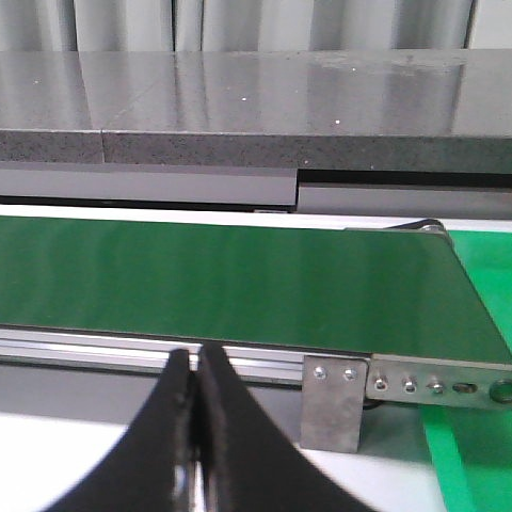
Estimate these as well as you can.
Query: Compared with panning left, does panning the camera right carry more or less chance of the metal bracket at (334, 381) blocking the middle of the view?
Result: more
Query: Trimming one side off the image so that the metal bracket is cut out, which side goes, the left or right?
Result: right
